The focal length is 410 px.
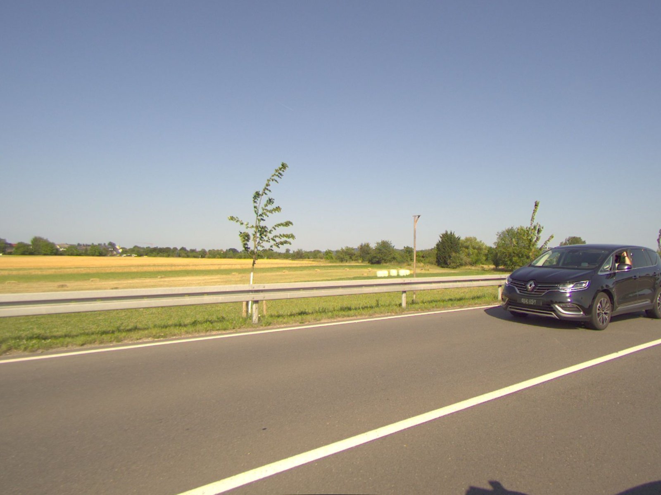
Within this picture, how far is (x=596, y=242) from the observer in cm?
975

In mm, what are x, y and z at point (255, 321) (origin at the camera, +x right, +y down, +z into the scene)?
(-1418, 1348, 7646)

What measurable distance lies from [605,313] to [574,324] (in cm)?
74

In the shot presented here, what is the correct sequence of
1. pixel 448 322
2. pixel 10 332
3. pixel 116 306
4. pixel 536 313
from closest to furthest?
pixel 116 306
pixel 448 322
pixel 536 313
pixel 10 332

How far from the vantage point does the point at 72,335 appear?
17.8m

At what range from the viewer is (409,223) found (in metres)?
15.8

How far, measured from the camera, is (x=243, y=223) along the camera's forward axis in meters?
11.7

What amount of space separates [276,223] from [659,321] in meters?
9.40

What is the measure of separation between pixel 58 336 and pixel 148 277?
128ft

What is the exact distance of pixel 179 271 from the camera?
228 ft

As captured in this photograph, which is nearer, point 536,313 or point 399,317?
point 399,317

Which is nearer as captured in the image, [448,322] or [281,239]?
[448,322]

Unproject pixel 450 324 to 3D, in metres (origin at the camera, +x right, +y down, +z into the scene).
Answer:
(2.28, 1.42, 7.75)

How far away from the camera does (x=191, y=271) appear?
229 ft

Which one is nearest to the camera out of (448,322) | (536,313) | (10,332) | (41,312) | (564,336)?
(41,312)

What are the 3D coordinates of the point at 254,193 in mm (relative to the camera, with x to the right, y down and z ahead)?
(-2091, -1417, 11132)

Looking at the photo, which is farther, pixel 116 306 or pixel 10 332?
pixel 10 332

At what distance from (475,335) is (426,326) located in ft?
3.49

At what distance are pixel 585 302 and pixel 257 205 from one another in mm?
8462

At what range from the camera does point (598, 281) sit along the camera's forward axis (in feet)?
26.7

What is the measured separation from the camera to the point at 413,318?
8326 mm

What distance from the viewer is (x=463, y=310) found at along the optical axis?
962 cm

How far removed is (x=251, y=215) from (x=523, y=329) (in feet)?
24.7
